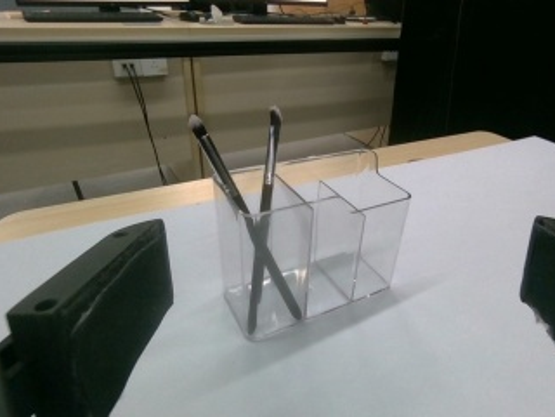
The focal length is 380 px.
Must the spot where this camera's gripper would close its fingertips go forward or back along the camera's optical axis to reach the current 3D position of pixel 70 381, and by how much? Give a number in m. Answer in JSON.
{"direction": "back", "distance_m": 0.053}

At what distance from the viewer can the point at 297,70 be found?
1.62m

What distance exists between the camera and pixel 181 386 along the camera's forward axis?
9.08 inches

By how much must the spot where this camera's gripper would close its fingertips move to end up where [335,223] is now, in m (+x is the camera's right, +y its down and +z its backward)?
(0.018, 0.002, -0.124)

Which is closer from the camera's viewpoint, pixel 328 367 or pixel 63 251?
pixel 328 367

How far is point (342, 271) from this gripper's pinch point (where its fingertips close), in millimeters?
157

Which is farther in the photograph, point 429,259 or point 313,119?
point 313,119

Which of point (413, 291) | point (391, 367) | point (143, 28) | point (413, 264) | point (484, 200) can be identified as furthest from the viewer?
point (143, 28)

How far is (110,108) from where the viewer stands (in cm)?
134.0

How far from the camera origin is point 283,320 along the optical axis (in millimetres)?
260

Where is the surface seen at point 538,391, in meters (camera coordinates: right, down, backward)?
(0.164, 0.115, -0.222)

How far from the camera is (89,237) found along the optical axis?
1.196 ft

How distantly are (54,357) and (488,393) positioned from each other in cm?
24.8

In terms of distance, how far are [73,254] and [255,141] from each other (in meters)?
1.39

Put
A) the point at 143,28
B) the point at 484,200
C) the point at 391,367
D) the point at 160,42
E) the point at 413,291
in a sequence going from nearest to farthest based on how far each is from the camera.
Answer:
the point at 391,367
the point at 413,291
the point at 484,200
the point at 160,42
the point at 143,28

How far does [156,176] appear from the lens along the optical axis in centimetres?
187.4

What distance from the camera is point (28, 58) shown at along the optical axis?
880 mm

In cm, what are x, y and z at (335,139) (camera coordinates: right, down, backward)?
(35.4, -41.4, -225.2)

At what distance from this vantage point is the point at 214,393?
22.6cm

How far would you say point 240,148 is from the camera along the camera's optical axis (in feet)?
5.47

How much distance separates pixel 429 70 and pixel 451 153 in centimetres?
94.0

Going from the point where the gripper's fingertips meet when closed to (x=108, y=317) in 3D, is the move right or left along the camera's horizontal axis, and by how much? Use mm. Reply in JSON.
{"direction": "left", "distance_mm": 48}

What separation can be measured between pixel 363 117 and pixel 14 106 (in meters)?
1.42

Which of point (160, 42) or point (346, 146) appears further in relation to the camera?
point (346, 146)

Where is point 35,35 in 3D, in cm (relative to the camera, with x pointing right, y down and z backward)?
(-68.6, -49.2, -112.7)

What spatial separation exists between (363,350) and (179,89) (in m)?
1.36

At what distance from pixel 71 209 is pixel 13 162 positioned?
3.439 feet
